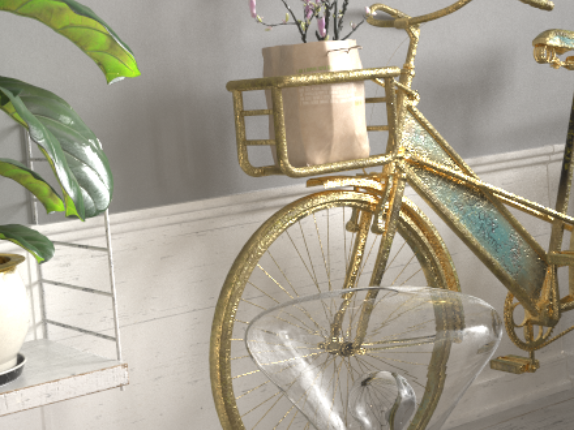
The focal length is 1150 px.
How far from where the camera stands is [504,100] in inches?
110

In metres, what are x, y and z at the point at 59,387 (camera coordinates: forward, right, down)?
(1.76, -0.35, 0.26)

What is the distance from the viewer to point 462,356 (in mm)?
1833

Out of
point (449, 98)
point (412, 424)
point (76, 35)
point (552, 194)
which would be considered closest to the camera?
point (76, 35)

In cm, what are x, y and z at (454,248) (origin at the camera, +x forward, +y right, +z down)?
(271, 38, 7)

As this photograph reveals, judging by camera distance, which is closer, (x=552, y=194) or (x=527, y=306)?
(x=527, y=306)

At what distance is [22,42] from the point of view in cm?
202

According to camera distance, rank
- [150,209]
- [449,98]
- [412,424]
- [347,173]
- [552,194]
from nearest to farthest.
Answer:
[412,424], [150,209], [347,173], [449,98], [552,194]

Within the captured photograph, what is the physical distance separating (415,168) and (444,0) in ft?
1.69

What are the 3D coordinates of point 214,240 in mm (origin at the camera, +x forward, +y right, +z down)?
(2294, -144, 50)

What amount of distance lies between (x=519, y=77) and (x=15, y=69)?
1.33 meters

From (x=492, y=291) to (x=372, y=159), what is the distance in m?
0.72

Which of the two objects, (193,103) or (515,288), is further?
(515,288)

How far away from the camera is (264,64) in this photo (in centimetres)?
218

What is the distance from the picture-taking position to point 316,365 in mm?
1819

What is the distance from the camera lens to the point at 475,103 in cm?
274

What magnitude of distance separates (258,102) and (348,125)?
0.87ft

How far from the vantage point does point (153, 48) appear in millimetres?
2189

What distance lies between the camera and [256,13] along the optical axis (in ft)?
7.05

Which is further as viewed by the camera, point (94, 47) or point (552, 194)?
point (552, 194)

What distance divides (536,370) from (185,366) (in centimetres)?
100

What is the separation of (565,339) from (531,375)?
16cm

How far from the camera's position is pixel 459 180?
243 cm
